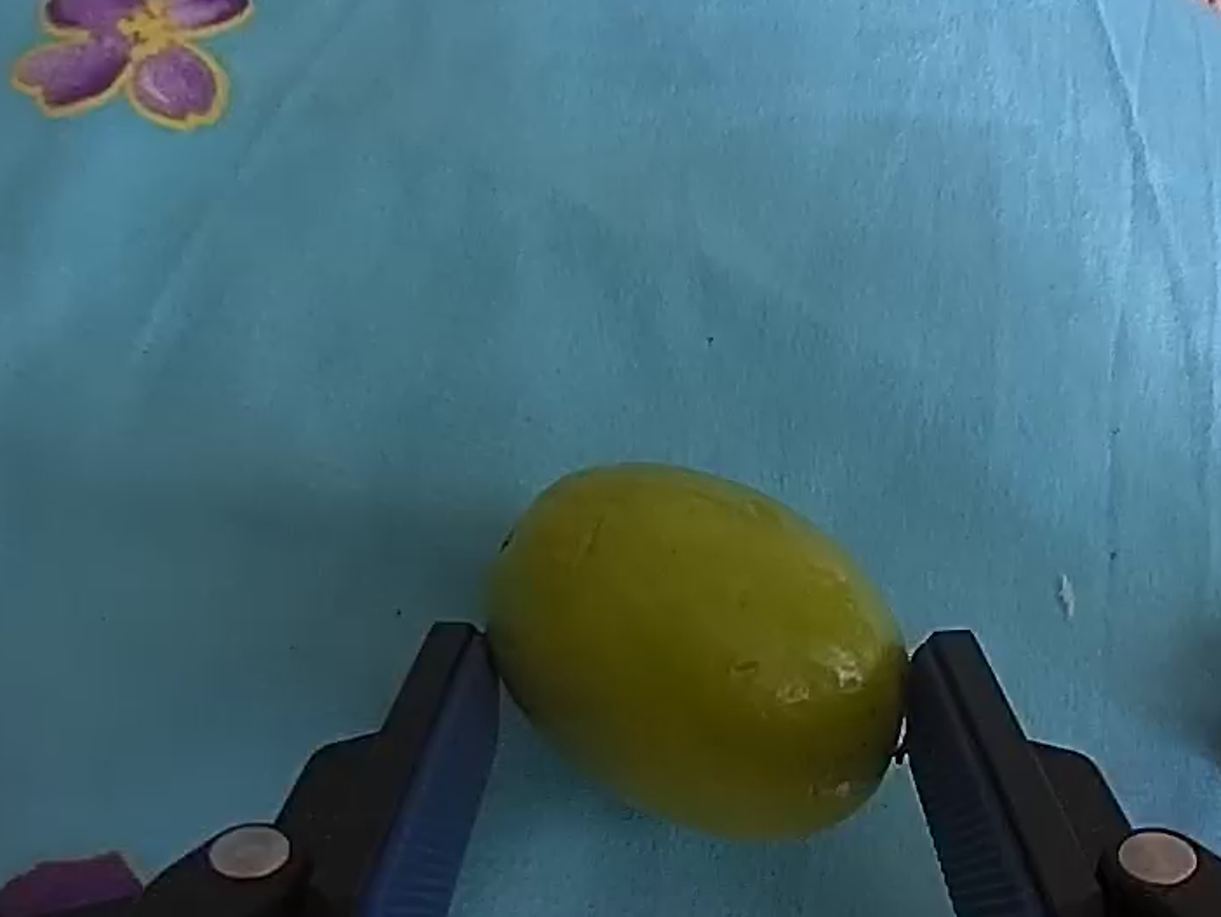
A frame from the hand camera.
- Hey, how wide's the yellow-green oval fruit at pixel [694, 646]? Report lengths in cm.
= 4.6
